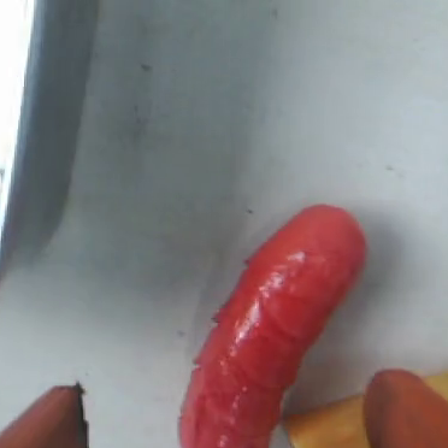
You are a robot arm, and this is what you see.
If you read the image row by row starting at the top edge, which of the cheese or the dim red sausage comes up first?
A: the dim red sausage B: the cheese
A
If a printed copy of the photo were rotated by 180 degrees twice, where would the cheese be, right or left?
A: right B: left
A
